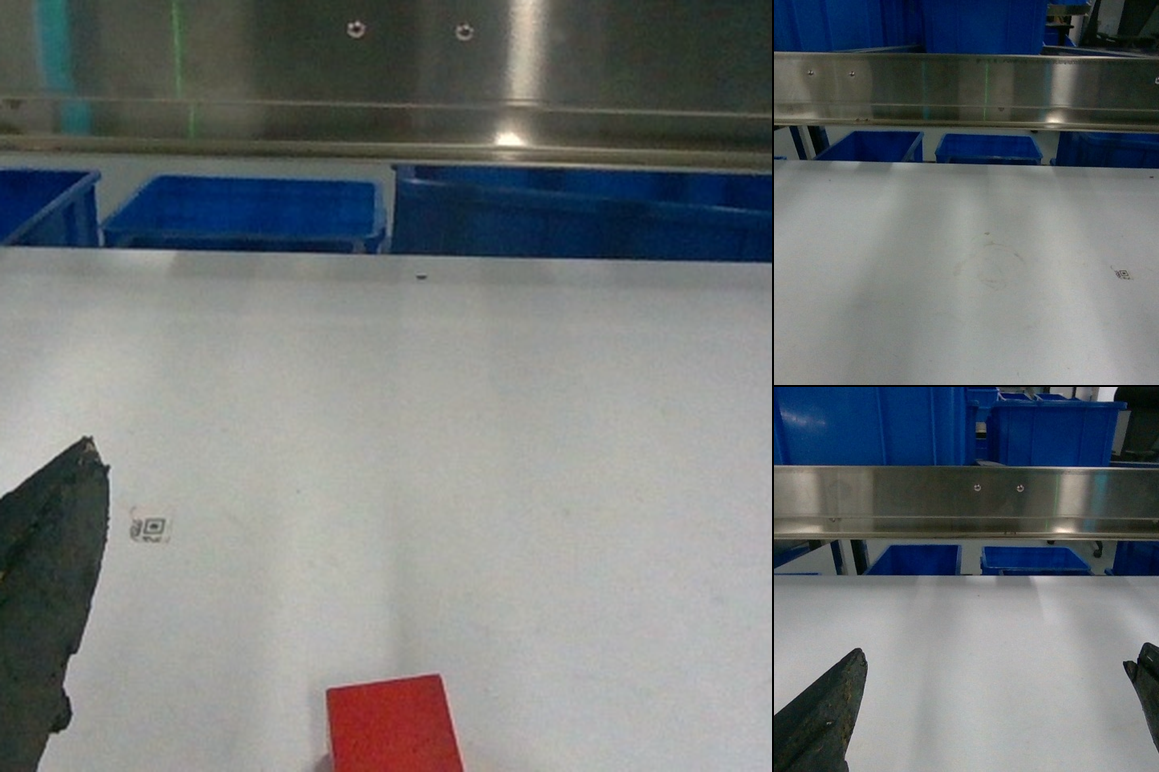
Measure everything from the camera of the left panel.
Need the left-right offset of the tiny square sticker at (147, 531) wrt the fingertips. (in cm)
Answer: 10.8cm to the left
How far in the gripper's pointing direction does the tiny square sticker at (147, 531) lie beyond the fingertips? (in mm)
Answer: about 169mm
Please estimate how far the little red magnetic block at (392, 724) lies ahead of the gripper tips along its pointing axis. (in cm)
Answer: about 6.8cm
